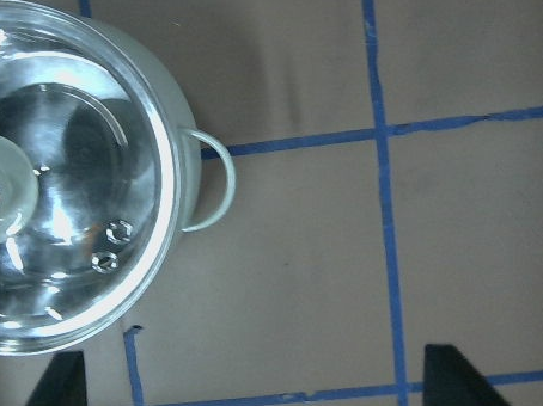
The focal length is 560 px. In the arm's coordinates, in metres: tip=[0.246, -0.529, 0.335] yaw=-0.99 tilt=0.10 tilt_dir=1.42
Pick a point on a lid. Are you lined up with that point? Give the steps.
Lid: pixel (63, 232)
Where the gripper would land: (251, 206)
Offset right in the picture ~ -0.159 m
Offset up in the picture ~ -0.014 m
Picture right, in the arm's axes = (cos(yaw), sin(yaw)) = (cos(-0.99), sin(-0.99)) = (0.549, -0.836)
Picture up, in the arm's axes = (-sin(yaw), cos(yaw)) = (0.836, 0.549)
Move = offset right * picture right + offset up * picture up = -0.159 * (0.549, -0.836) + (-0.014) * (0.836, 0.549) = (-0.099, 0.125) m
Target = tip + move = (0.246, -0.529) + (-0.099, 0.125) = (0.147, -0.404) m
Length of the move = sqrt((-0.099)**2 + 0.125**2) = 0.159 m
Lined up (within 0.02 m)? 0.159 >= 0.02, so no
